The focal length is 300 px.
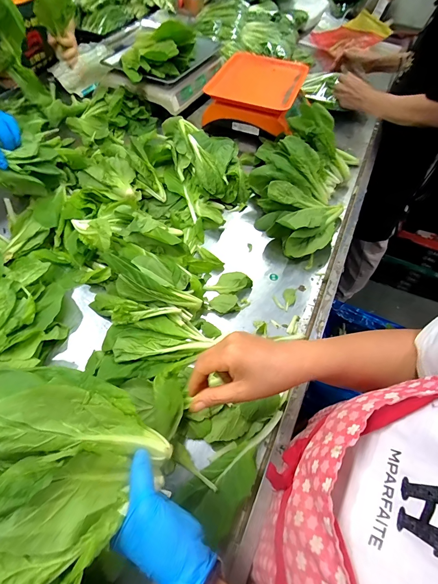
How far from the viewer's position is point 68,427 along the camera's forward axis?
0.947 feet

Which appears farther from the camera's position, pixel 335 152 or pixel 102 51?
pixel 102 51

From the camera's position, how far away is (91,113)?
2.757 feet

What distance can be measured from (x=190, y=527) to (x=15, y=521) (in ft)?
0.479

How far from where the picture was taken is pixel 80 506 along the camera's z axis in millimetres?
252

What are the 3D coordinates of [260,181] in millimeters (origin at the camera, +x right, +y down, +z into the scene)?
(91, -239, 645)

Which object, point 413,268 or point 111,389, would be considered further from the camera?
point 413,268

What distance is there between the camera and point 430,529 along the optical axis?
18.2cm

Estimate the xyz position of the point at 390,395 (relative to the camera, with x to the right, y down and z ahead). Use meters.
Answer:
(0.155, 0.094, 0.268)

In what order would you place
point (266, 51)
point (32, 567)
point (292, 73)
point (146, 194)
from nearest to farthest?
point (32, 567) < point (146, 194) < point (292, 73) < point (266, 51)

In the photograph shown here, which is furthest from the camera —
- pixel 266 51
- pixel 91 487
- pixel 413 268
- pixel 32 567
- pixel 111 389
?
pixel 413 268

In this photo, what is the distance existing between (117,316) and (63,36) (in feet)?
2.624

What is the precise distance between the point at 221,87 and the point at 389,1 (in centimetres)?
72.3

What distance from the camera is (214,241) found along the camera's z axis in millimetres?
654

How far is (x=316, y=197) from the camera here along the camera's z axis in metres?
0.692

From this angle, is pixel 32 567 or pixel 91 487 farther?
pixel 91 487

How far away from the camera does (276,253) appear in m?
0.642

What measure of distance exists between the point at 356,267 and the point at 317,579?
112.5 centimetres

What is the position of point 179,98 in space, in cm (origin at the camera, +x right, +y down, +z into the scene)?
(-11.1, -54.4, 83.5)

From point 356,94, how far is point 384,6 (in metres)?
0.562

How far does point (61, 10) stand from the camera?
73.7 cm

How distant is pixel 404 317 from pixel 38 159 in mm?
1560

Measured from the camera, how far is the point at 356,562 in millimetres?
191
